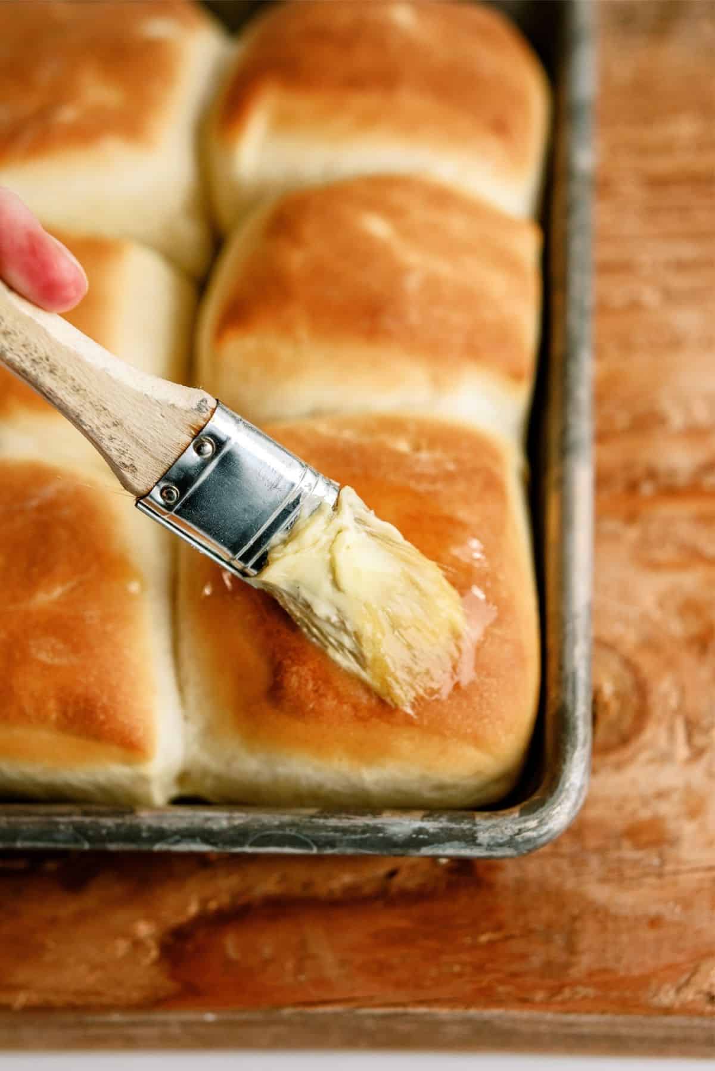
From where this photo was taken, how far away is the dinner roll @ <329, 707> (inches)? Tell me briefly.
Answer: Close to 12.6 inches.
Work out how far the metal ferrule @ <235, 492> is from the dinner roll @ <329, 707>. Report lengths in inches. Tell me briefly.
Answer: 2.0 inches
Give me the width of the dinner roll @ <329, 707>, please. Report lengths in inches. Tell me briefly.
Answer: Just about 3.2 inches.
Does the metal ferrule @ <235, 492> surpass 3 inches in width?
Answer: no
Depth reading at the metal ferrule @ <235, 492> (inches)? Tell me briefly.
Answer: Looks like 11.7 inches.
